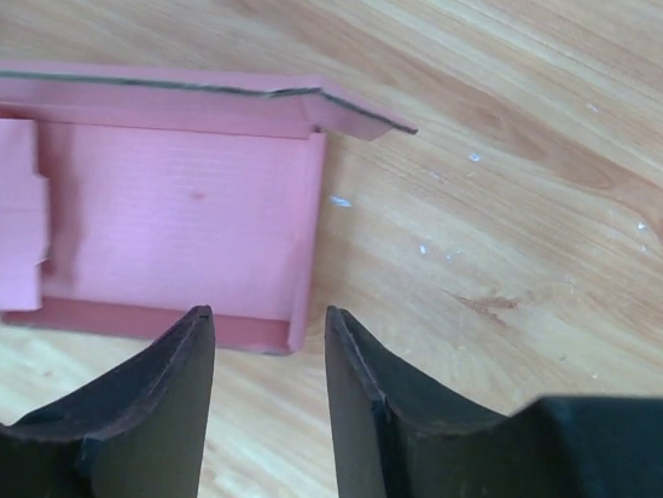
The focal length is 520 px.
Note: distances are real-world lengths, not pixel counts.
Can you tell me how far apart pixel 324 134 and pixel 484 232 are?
74mm

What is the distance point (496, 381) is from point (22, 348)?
0.209 m

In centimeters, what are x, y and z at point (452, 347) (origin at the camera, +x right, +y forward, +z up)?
(4.9, 22.2, -4.1)

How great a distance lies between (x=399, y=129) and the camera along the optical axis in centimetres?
20.1

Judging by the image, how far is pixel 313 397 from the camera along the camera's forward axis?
0.737ft

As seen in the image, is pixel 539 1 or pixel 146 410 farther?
pixel 539 1

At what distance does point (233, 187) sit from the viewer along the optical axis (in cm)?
20.7

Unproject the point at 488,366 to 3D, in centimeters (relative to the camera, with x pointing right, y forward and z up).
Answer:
(6.4, 22.3, -4.9)

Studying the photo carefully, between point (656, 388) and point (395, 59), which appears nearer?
point (395, 59)

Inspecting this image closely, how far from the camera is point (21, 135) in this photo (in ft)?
0.592

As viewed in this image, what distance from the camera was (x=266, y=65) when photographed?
0.200 m

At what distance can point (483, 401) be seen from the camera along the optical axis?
22.6 cm

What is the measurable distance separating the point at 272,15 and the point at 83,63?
7.7 centimetres

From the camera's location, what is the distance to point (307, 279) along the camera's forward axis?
0.697 feet

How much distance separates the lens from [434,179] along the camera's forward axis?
0.687 feet

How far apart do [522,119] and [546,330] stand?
0.279 feet

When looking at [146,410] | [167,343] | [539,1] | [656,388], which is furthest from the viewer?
[656,388]

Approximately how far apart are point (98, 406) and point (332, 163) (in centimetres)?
14.9

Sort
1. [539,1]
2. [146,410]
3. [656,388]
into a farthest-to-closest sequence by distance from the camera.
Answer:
[656,388] > [539,1] > [146,410]

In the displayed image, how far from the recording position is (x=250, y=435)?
0.228 meters

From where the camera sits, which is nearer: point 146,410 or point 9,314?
point 146,410

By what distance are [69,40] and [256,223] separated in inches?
4.10

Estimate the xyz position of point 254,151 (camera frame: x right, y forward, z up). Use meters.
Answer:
(-0.031, 0.206, 0.039)
